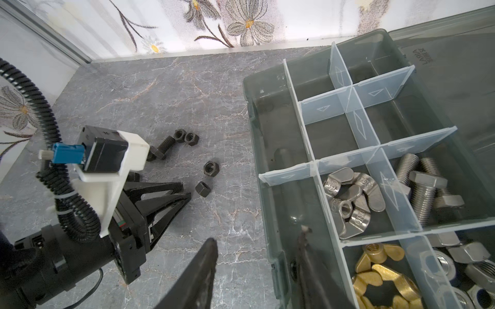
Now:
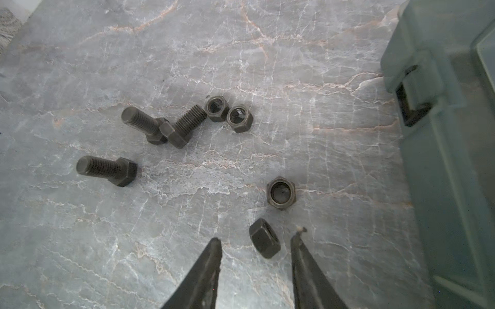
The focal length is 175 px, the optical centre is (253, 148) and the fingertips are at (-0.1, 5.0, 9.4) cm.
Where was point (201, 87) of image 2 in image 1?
[172, 126]
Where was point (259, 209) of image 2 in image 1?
[202, 180]
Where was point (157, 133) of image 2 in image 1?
[149, 153]
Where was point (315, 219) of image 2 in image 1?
[227, 177]
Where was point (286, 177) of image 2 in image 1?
[213, 161]
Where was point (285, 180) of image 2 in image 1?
[211, 162]
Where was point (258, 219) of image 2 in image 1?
[200, 182]
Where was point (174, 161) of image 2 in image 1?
[160, 167]
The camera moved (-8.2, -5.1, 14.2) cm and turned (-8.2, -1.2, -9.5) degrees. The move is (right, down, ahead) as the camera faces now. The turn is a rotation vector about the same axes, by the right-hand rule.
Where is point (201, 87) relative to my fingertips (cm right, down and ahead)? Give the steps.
In image 1: (172, 126)
Lens distortion: small, but non-square pixels can throw off triangulation
Depth: about 18.9 cm
Right of the camera: about -5.7 cm
Down from the camera: about -6.1 cm
Offset = (right, down, depth) - fingertips = (-5.7, -6.1, 18.9) - (-0.1, 5.0, 9.4) = (-5.6, -11.1, 9.5) cm
Would the fingertips close on that exact spot? no
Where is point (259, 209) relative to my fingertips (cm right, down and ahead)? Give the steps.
In image 1: (202, 180)
Lens distortion: small
With the camera's turn undone = (202, 180) rotated by (8.2, 1.2, 9.5) degrees = (204, 146)
Shift in y = 146 - 209 = -63 px
Pixels from centre = 146 - 148 = -2 px
Depth = (focal length * move down - pixels from centre * move ahead) / shift = (175 * (-5.1) - (-2) * 14.2) / (-63) = (-892.5 - (-28.4)) / (-63) = -864.1 / (-63) = 13.7 cm
Right of the camera: about 0.4 cm
Down from the camera: about 4.5 cm
Offset = (right, down, depth) - fingertips = (0.4, 4.5, 13.7) - (-0.1, 5.0, 9.4) = (0.5, -0.5, 4.3) cm
Would the fingertips close on that exact spot? no
